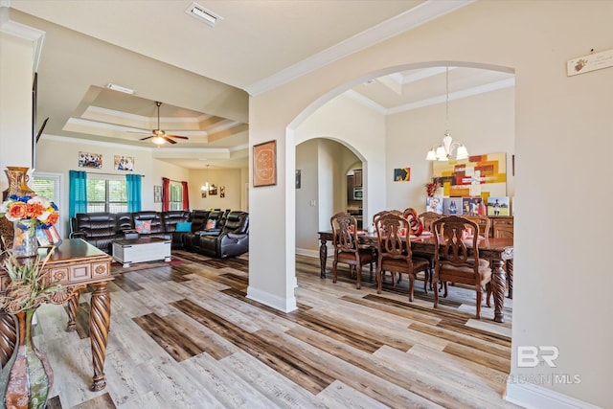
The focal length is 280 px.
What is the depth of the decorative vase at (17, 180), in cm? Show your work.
Edges: (4, 171), (32, 171)
Real size ~ 19.6 cm
Apparent size = 32 - 4 = 28 px
Depth = focal length * real size / apparent size = 280 * 19.6 / 28 = 196.0 cm
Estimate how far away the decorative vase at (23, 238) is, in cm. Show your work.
Edges: (24, 219), (24, 257)
Real size ~ 23.6 cm
Apparent size = 257 - 219 = 38 px
Depth = focal length * real size / apparent size = 280 * 23.6 / 38 = 173.9 cm
